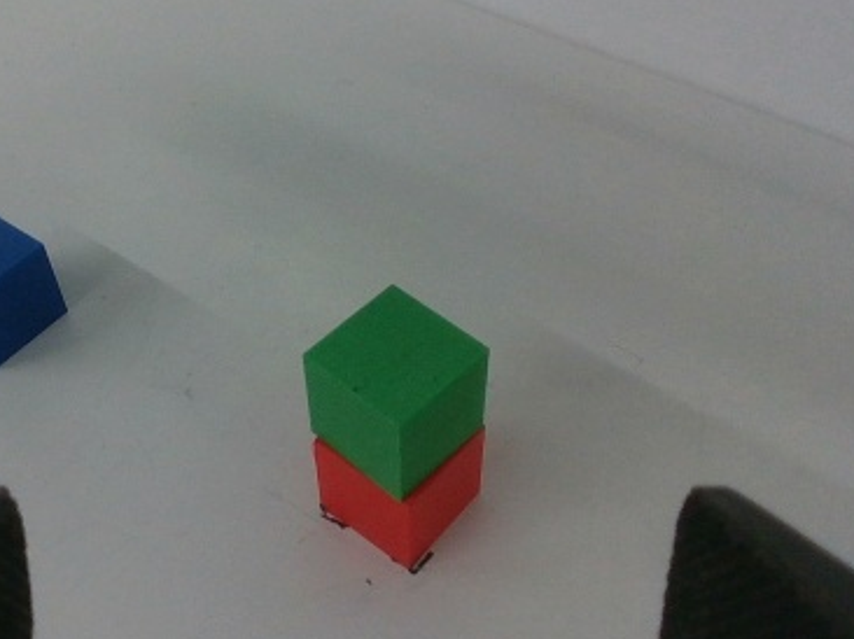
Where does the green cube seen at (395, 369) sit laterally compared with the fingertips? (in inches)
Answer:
right: 1.2
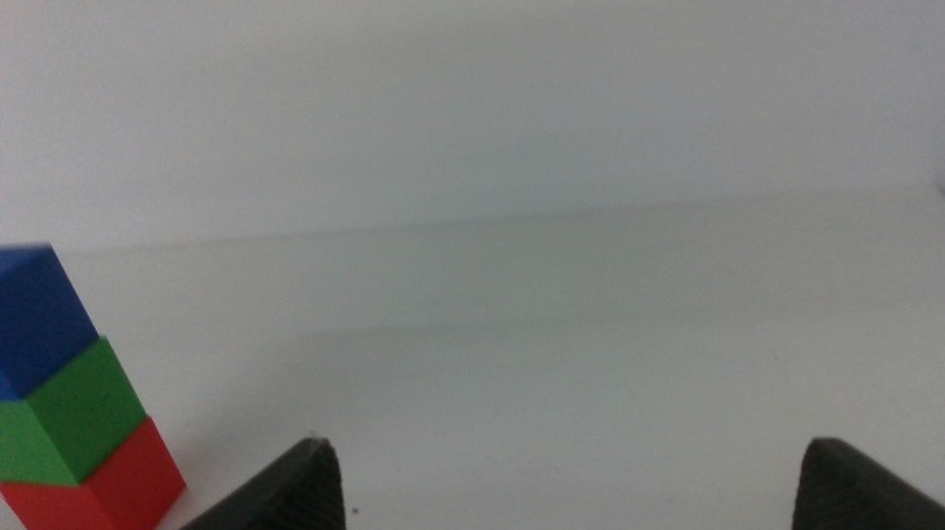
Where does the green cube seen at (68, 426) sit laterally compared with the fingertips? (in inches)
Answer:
left: 8.4
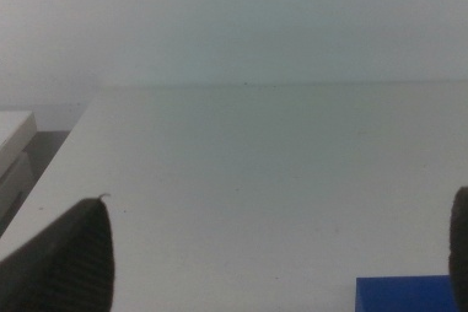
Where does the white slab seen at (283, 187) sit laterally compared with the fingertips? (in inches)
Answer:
right: 0.6
